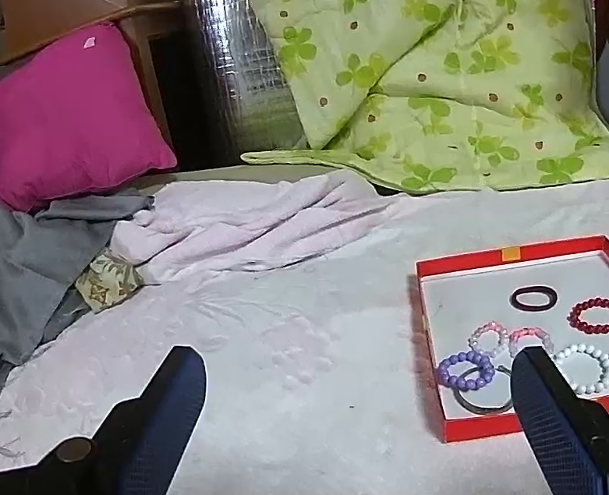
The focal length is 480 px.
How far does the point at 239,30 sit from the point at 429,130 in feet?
1.790

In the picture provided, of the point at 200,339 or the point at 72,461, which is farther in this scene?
the point at 200,339

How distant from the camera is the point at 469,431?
378 mm

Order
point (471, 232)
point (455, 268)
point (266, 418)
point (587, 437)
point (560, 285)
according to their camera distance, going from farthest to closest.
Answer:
point (471, 232) > point (455, 268) > point (560, 285) > point (266, 418) > point (587, 437)

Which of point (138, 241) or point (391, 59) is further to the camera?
point (391, 59)

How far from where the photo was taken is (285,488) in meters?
0.385

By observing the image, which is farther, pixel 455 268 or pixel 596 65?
pixel 596 65

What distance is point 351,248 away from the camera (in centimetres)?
74.6

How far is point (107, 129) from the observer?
86.1cm

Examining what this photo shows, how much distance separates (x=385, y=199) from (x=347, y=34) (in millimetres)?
422

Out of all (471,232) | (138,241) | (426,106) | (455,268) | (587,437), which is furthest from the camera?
(426,106)

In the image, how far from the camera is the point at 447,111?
3.187 ft

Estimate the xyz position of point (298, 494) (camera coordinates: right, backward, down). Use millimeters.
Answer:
(-10, -377, 214)

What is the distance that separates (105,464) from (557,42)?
1170 millimetres

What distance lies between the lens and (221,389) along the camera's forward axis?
512 mm

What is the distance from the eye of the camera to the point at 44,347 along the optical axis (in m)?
0.658

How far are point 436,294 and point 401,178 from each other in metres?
0.371

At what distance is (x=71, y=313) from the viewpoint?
711 mm

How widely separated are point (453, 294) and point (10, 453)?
587mm

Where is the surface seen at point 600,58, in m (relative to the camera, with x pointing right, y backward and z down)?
(0.764, -1.005, -0.492)

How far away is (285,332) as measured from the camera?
581mm

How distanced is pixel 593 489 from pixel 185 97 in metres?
1.247

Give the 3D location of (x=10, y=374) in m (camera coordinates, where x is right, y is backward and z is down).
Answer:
(-0.447, -0.607, 0.193)
